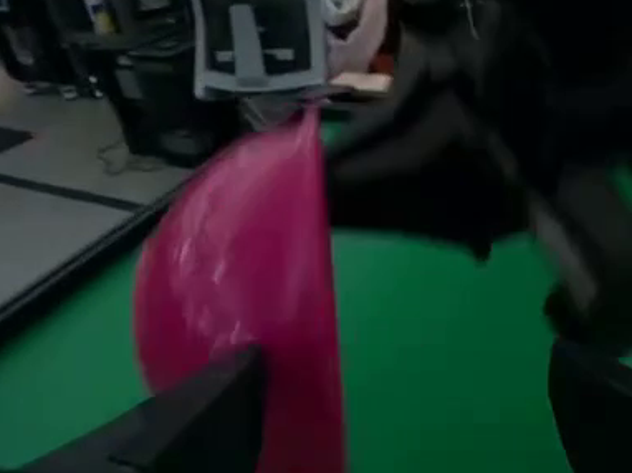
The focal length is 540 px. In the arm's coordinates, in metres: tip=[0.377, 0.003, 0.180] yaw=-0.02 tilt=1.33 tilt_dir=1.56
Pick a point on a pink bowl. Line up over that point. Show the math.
Pink bowl: at (252, 305)
Where the gripper would land: below the picture
Gap right in the picture ≈ -0.033 m
Gap up in the picture ≈ 0.006 m
Picture right, in the arm's axes = (cos(yaw), sin(yaw)) = (cos(-0.02), sin(-0.02)) = (1.000, -0.020)
Picture up, in the arm's axes = (-sin(yaw), cos(yaw)) = (0.020, 1.000)
Move = gap right × picture right + gap up × picture up = -0.033 × (1.000, -0.020) + 0.006 × (0.020, 1.000) = (-0.033, 0.007) m
New position = tip + move = (0.377, 0.003) + (-0.033, 0.007) = (0.344, 0.010) m
Length of the move = √((-0.033)² + 0.007²) = 0.034 m
Lined up before the move (within 0.02 m)? 0.034 ≥ 0.02, so no
